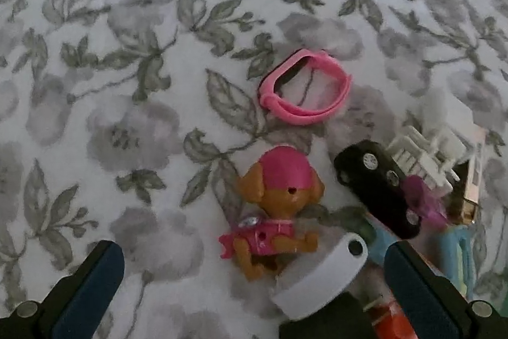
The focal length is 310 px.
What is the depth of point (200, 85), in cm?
21.4
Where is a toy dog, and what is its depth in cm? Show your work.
Position in the image: (282, 183)
Edges: (257, 278), (297, 150)
Apparent size = sqrt((297 - 257)**2 + (278 - 150)**2) = 134 px
Actual size ~ 7.7 cm
Distance from the camera = focal length * actual size / apparent size = 310 * 7.7 / 134 = 17.8 cm
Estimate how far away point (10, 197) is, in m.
0.187
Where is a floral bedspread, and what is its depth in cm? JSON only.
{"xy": [71, 92], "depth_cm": 21.0}
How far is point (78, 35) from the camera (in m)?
0.223
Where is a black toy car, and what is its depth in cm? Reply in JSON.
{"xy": [366, 169], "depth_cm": 17.0}
